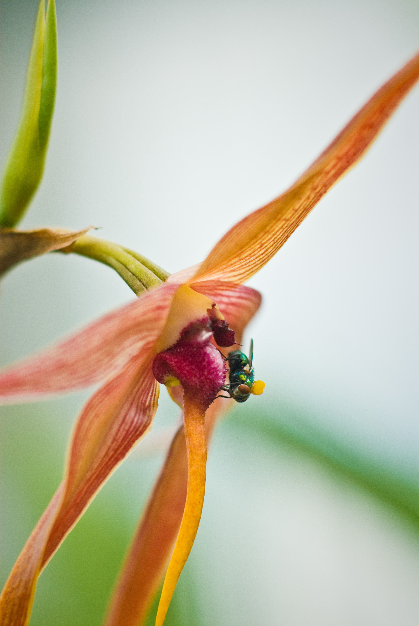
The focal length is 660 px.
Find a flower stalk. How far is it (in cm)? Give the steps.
Pixel: (121, 262)
Opposite edges: (75, 241), (161, 282)
Size in pixels = sqrt((161 - 75)^2 + (282 - 241)^2) = 95 px
Real size ≈ 1.1 cm
Distance from the camera = focal length * real size / size in pixels = 660 * 1.1 / 95 = 7.6 cm
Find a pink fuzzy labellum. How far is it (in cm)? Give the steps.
Pixel: (196, 359)
Opposite edges: (172, 386), (221, 320)
Size in pixels = sqrt((221 - 172)^2 + (386 - 320)^2) = 82 px
Real size ≈ 1.0 cm
Distance from the camera = focal length * real size / size in pixels = 660 * 1.0 / 82 = 8.0 cm
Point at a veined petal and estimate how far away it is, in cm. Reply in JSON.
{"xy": [232, 302], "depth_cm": 9.1}
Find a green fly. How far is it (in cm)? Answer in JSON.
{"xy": [242, 376], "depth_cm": 8.7}
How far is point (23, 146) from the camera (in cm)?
7.7
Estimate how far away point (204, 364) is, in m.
0.082
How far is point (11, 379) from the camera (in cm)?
6.4
